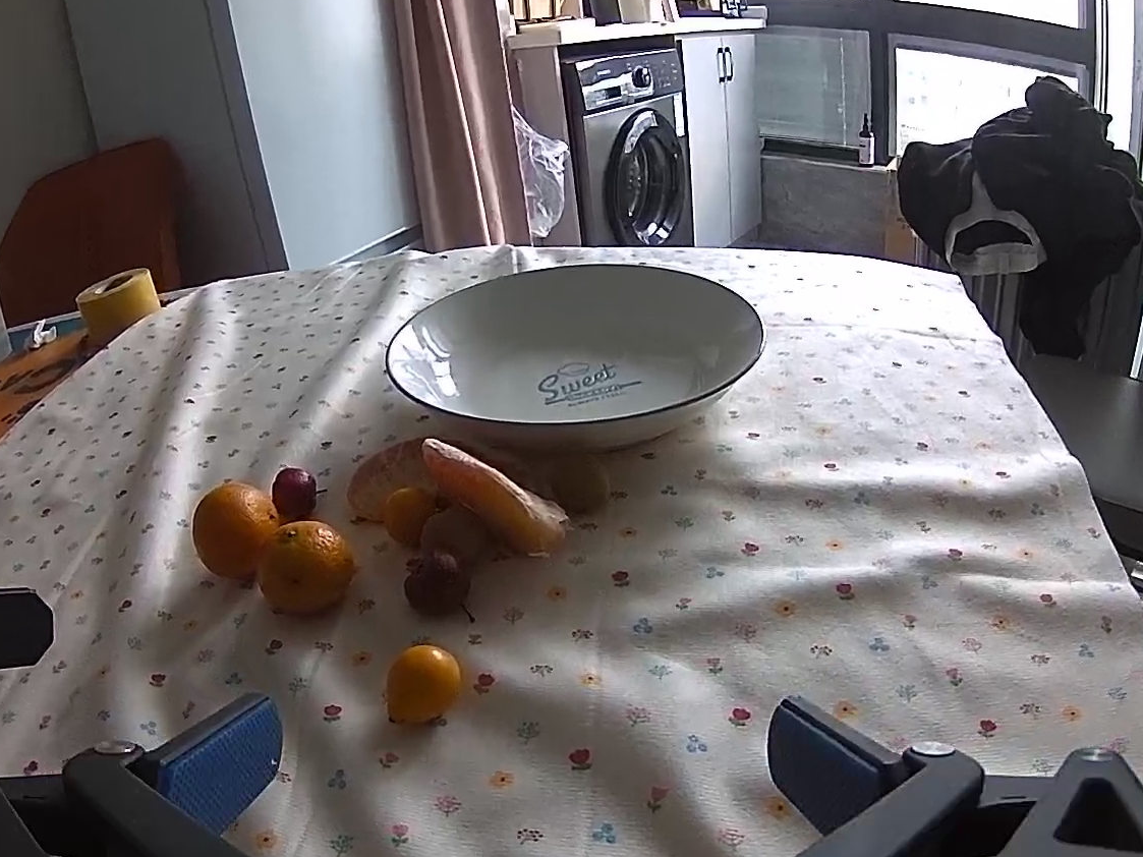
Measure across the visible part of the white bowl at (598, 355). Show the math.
True size ≈ 19.8 cm
Opposite edges: (387, 355), (759, 355)
Size in the image = 759 − 387 = 372 px
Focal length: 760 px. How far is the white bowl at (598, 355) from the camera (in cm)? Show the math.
Distance from the camera = focal length × true size ÷ size in the image = 760 × 19.8 ÷ 372 = 40.5 cm
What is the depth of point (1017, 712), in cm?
21.4
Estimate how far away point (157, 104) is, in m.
1.052
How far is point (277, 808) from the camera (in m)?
0.225
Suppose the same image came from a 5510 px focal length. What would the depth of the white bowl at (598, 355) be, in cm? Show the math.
Distance from the camera = focal length × true size ÷ size in the image = 5510 × 19.8 ÷ 372 = 293.3 cm
